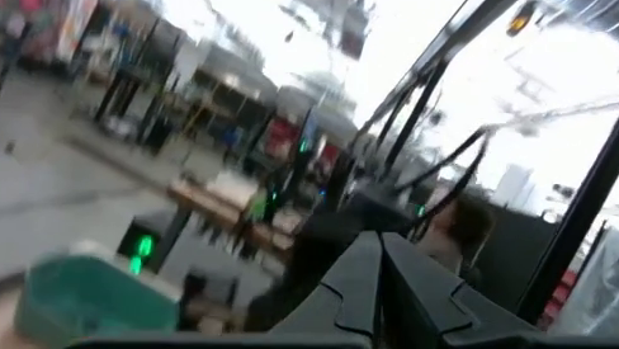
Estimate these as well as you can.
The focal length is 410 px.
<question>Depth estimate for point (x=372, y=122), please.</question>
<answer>The depth is 5.033 m.</answer>
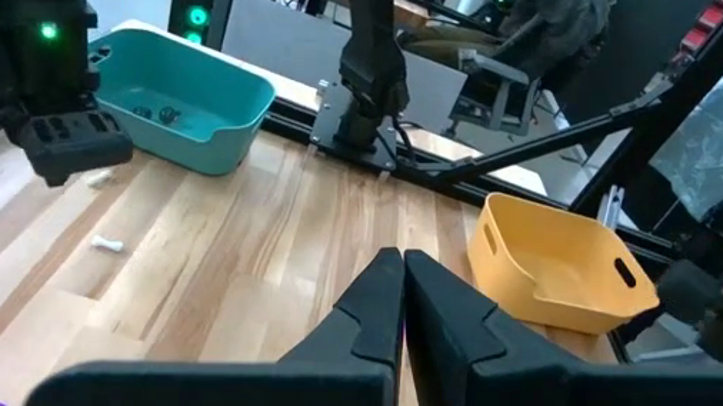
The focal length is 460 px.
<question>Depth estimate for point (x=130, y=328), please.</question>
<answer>The depth is 0.366 m.</answer>
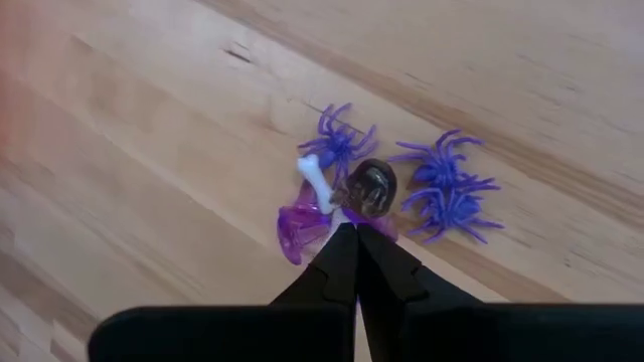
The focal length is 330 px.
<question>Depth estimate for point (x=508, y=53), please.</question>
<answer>The depth is 0.101 m.</answer>
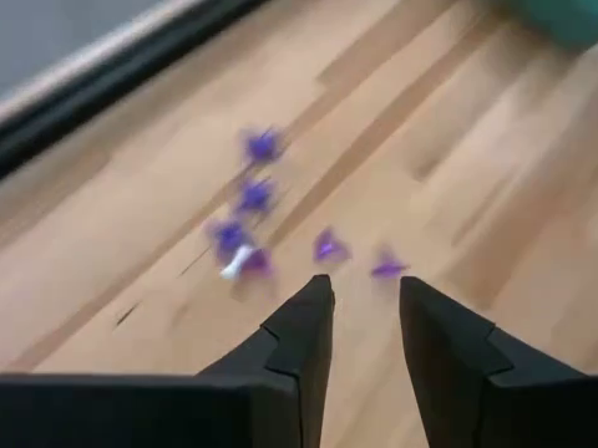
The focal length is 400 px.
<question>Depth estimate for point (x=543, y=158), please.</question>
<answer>The depth is 0.314 m.</answer>
